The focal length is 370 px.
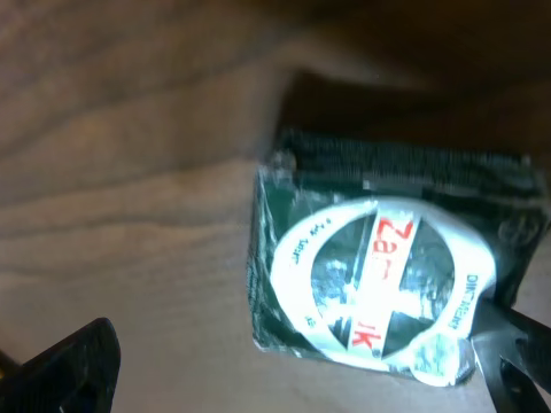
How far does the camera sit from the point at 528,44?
0.256 feet

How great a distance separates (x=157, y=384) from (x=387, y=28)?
186 mm

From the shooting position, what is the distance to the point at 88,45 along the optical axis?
106mm

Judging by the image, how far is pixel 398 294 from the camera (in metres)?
0.092

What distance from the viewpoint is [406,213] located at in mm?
83

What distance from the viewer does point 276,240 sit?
0.095 m

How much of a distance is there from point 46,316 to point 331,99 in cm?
17.1

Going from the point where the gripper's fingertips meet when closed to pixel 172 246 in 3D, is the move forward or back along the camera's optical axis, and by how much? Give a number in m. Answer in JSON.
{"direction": "forward", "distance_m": 0.041}

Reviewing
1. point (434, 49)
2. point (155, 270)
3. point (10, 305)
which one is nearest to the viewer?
point (434, 49)

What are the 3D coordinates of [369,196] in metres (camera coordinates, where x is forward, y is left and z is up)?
(0.084, -0.021, 0.002)

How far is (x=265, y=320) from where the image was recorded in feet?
0.352

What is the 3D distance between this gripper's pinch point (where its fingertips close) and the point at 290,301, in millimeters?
11

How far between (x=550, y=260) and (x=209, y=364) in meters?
0.136

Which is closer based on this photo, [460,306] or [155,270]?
[460,306]

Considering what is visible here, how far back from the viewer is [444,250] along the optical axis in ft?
0.278

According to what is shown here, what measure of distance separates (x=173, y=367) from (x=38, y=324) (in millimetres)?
73

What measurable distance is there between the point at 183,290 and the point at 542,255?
12.1cm

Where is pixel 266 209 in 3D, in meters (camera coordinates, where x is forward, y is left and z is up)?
(0.092, 0.002, -0.001)

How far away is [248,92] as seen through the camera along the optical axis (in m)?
0.100

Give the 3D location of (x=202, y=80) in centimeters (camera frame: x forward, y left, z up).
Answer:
(10.2, 2.0, 3.4)

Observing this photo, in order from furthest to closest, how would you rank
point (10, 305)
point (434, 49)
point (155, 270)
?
1. point (10, 305)
2. point (155, 270)
3. point (434, 49)

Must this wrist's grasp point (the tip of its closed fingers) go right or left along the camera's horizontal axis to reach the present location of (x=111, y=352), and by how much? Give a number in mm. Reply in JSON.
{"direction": "left", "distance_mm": 44}

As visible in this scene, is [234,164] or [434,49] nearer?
[434,49]

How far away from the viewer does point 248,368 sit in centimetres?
16.1

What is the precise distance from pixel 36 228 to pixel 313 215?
0.122 metres

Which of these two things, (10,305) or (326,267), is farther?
(10,305)

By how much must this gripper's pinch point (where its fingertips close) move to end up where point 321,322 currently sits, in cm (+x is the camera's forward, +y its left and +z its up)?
(0.7, -1.0, 0.3)
